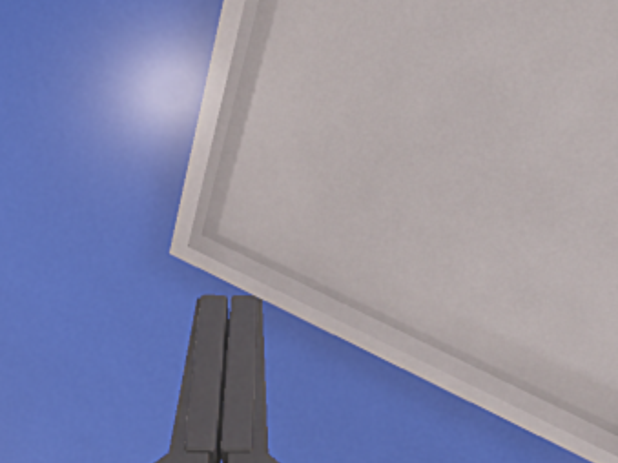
Given the tray at (551, 121) and the spot at pixel (146, 208), return the one farther from the camera.
A: the tray at (551, 121)
B: the spot at pixel (146, 208)
Answer:
B
Could you tell me how far apart the tray at (551, 121) and the spot at pixel (44, 10) really are?
A: 316 mm
B: 197 mm
C: 507 mm
Answer:
B
depth from camera for the spot at pixel (44, 10)
A: 449 mm
B: 146 mm
C: 256 mm
Answer:
C
distance from the spot at pixel (307, 108) to the spot at pixel (407, 259)?
A: 110 mm
B: 42 mm
C: 68 mm
Answer:
C
How far does the spot at pixel (15, 438) sit from the spot at pixel (412, 369)?
A: 556 mm
B: 283 mm
Answer:
B
Report the depth value at the spot at pixel (15, 438).
A: 393 mm
B: 205 mm
C: 56 mm
D: 107 mm
Answer:
A
How far into the scene is the spot at pixel (522, 350), counting from the camera?
A: 139 mm
B: 46 mm
C: 80 mm
D: 242 mm
Answer:
D
How much distance separates the camera from the spot at pixel (307, 108)?
A: 129 mm
B: 232 mm
C: 40 mm
D: 72 mm
Answer:
B
